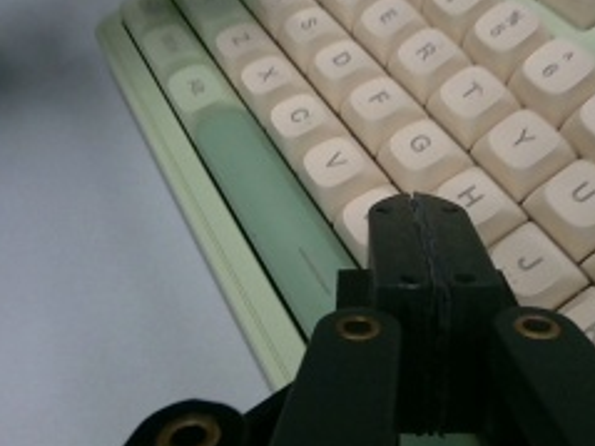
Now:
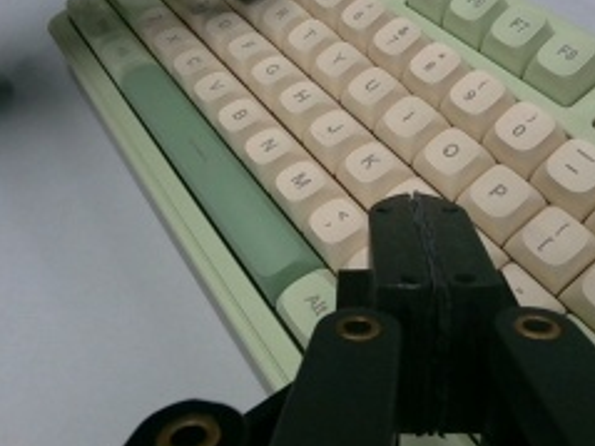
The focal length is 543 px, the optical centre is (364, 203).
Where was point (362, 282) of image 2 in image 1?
on the gripper
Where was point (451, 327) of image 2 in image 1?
on the gripper
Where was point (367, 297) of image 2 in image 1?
on the gripper
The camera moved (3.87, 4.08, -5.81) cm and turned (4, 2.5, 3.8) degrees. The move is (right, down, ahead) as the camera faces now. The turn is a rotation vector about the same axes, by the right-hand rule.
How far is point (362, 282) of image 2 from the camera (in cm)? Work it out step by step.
Match in image 1: it moves with the camera, so can't triangulate
Depth by eye ≈ 8.2 cm
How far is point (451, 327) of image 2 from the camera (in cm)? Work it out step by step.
Match in image 1: it moves with the camera, so can't triangulate
Depth by eye ≈ 7.5 cm
